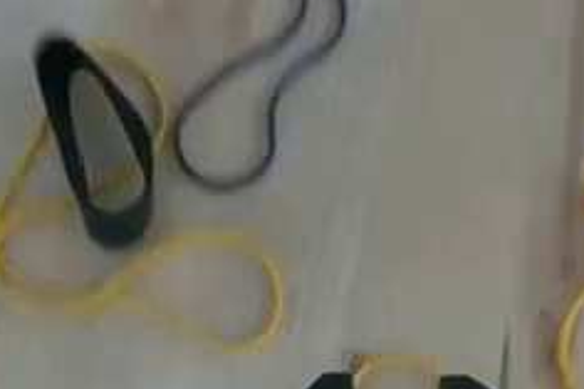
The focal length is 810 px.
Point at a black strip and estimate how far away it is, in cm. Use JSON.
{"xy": [120, 224], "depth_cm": 20.3}
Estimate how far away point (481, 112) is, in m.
0.239
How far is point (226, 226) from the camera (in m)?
0.219
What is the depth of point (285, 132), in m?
0.228
